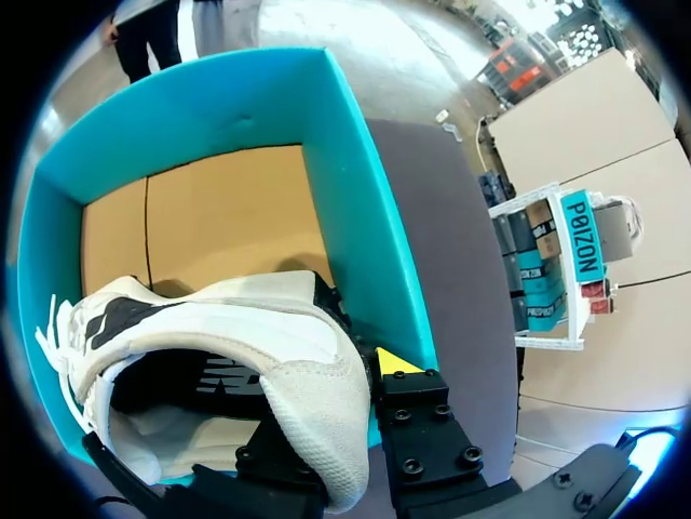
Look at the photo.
From the lens, the matching shoebox located at 357,204 is about 15.5 cm away.
The z-distance from the camera to the spot at 215,191 is 20.8 cm.
The spot at 203,337 appears at a camera distance of 6.4 cm.
The estimated depth of the spot at 545,174 from the camera is 129.2 cm.
Of the spot at 541,180 and the spot at 245,248, the camera is farther from the spot at 541,180.
